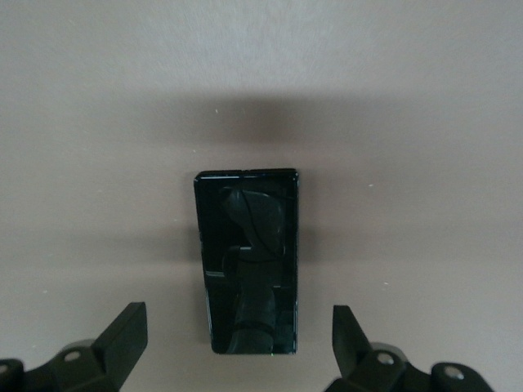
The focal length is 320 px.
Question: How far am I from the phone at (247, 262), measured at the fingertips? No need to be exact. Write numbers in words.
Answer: seven centimetres

